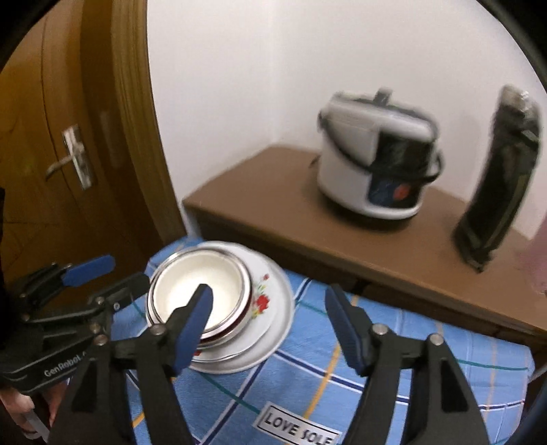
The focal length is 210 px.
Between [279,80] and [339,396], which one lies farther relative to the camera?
[279,80]

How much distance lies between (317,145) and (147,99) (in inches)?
18.73

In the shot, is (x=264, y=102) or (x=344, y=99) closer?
(x=344, y=99)

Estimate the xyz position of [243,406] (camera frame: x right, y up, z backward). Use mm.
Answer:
(-24, -186, -169)

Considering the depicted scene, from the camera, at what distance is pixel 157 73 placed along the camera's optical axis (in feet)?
0.780

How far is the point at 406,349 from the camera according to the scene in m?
0.062

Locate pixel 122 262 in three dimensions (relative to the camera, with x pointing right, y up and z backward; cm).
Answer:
(-41.0, -8.2, -49.4)

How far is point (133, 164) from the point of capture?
281 millimetres

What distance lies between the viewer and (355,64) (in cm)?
37.1

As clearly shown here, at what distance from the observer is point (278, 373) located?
19.9 cm

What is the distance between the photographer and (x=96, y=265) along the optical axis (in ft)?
0.464

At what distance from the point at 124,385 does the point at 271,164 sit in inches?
20.87

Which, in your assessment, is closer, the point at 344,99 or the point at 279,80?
the point at 344,99

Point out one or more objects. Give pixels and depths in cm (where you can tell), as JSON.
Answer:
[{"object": "white rice cooker", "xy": [376, 168], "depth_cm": 24.5}, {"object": "floral plate", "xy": [267, 281], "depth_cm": 26.0}, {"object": "blue checked cloth", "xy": [308, 387], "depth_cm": 18.4}, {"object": "white bowl", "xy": [191, 274], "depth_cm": 23.3}, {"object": "black thermos", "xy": [496, 192]}]

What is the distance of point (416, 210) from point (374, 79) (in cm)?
36.2

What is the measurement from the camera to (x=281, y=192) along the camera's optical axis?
403 mm

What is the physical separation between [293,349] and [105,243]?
1.683 feet

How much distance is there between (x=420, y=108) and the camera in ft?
1.156
